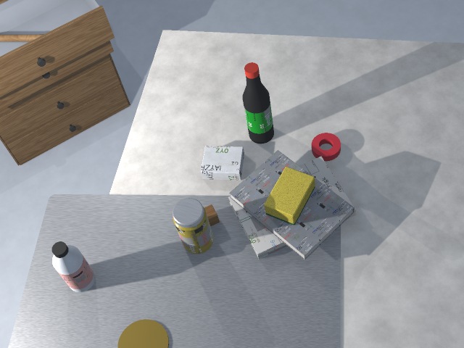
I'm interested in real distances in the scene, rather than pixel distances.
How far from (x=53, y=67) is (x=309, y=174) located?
114.7 cm

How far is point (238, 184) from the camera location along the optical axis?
150.4cm

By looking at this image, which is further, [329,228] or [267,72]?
[267,72]

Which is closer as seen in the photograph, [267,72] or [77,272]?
[77,272]

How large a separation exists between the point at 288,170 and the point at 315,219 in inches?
4.73

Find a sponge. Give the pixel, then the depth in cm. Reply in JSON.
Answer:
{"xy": [289, 196], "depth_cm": 142.5}

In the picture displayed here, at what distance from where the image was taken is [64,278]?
1.405 m

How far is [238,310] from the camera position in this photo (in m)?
1.389

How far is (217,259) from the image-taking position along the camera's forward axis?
4.787 ft

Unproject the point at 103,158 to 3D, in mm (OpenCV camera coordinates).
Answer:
(-528, -64, 2815)

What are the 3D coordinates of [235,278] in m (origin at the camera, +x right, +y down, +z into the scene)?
(0.008, 0.217, 1.430)

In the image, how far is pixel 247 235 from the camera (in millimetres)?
1480

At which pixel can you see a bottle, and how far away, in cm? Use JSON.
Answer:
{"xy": [72, 267], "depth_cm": 137.4}

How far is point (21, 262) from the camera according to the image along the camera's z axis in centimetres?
259.4

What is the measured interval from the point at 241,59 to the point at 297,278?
24.96 inches

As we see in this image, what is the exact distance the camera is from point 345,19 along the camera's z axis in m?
3.069

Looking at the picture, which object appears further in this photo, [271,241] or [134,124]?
[134,124]

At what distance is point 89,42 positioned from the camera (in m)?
2.285

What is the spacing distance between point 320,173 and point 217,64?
0.445 meters
